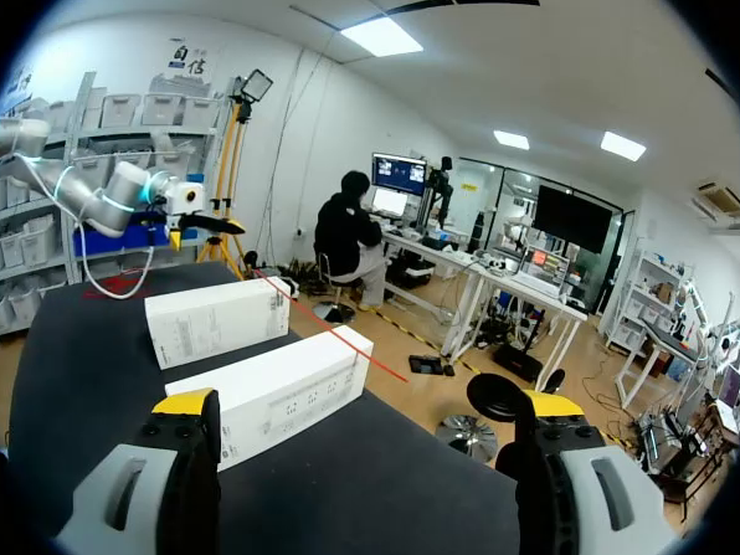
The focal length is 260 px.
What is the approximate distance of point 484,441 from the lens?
1.121 metres

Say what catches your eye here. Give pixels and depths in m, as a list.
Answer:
- blocks [282, 394]: 0.259 m

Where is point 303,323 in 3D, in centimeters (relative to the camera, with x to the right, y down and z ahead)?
(-53.4, 36.8, 204.1)

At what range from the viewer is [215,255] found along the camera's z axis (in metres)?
1.801

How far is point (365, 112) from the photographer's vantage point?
308.1 cm

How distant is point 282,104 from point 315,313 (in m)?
2.168

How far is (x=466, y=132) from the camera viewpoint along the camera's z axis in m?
4.257

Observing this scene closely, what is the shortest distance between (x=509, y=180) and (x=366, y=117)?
3928mm

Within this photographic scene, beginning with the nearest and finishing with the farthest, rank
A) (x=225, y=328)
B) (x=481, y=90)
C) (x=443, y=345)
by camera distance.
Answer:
(x=225, y=328), (x=443, y=345), (x=481, y=90)

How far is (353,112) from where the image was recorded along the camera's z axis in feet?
9.590

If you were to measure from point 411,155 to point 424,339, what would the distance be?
340.1 centimetres

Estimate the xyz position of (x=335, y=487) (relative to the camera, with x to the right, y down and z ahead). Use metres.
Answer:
(-0.041, 0.254, 0.240)

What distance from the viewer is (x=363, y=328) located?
211.8 cm

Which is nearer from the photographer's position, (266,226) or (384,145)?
(266,226)

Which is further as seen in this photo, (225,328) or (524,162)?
(524,162)

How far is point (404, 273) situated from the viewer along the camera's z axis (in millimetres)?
3182

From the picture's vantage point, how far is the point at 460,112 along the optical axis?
132.24 inches

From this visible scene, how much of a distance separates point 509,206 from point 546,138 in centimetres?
244.9
